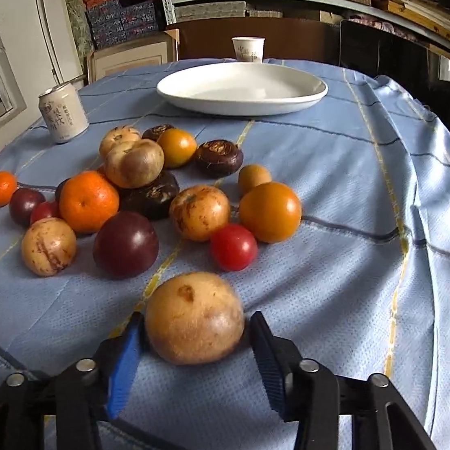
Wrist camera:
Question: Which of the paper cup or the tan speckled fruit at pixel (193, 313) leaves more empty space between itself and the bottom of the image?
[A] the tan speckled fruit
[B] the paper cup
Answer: [B] the paper cup

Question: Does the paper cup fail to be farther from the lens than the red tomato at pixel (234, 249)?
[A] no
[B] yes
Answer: [A] no

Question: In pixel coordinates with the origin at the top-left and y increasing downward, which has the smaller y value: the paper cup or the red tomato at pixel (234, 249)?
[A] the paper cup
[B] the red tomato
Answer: [A] the paper cup

